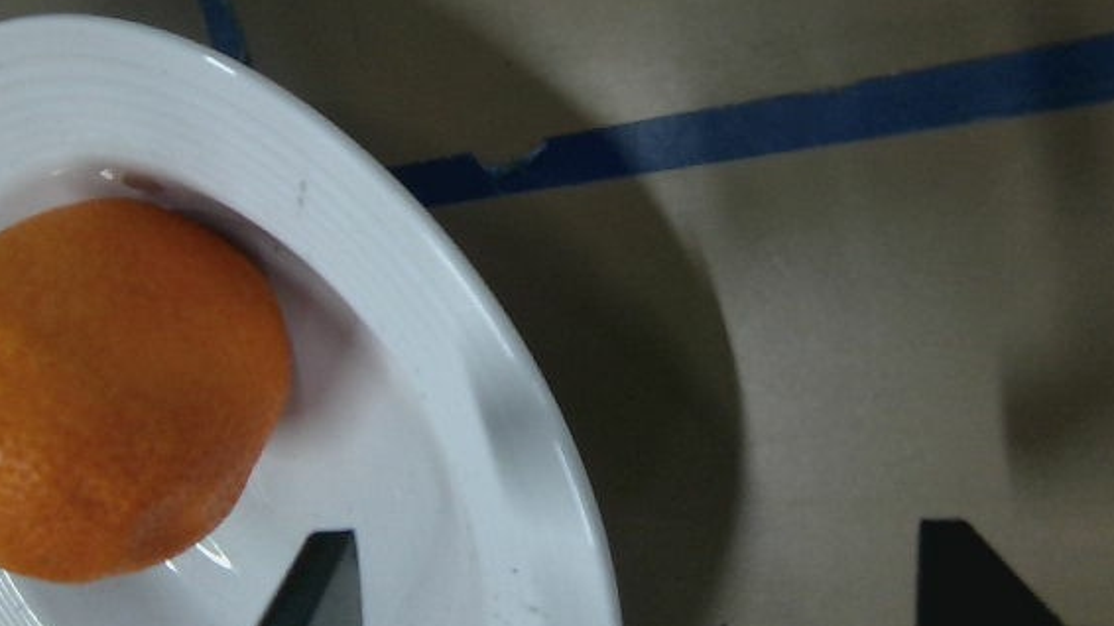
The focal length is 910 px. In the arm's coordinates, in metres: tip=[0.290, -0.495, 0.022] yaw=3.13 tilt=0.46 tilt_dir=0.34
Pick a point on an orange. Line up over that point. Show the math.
Orange: pixel (113, 347)
Going straight down, the gripper lands at: (680, 478)
Error right in the image ~ -0.092 m
Error up in the image ~ 0.033 m
Image right, in the arm's axes = (cos(yaw), sin(yaw)) = (cos(3.13), sin(3.13)) = (-1.000, 0.012)
Image up, in the arm's axes = (-sin(yaw), cos(yaw)) = (-0.012, -1.000)
Move = error right * image right + error up * image up = -0.092 * (-1.000, 0.012) + 0.033 * (-0.012, -1.000) = (0.092, -0.034) m
Goal = tip + move = (0.290, -0.495) + (0.092, -0.034) = (0.382, -0.529) m
Length of the move = sqrt(0.092**2 + (-0.034)**2) = 0.098 m
Lined up before moving (within 0.02 m)? 0.098 >= 0.02, so no
